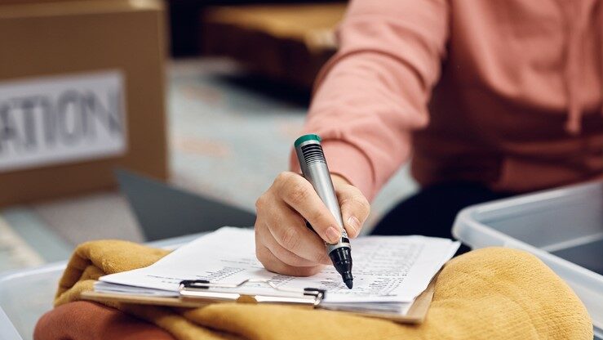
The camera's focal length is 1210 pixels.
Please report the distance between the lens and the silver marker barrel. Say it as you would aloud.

eighty-six centimetres

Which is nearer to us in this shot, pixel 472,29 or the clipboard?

the clipboard

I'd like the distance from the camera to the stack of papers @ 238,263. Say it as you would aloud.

eighty-nine centimetres

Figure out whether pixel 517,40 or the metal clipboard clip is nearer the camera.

the metal clipboard clip

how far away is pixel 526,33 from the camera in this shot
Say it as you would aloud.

one hundred twenty-four centimetres

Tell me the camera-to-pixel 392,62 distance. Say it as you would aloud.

one hundred twelve centimetres

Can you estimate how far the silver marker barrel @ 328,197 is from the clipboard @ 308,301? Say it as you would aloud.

ten centimetres

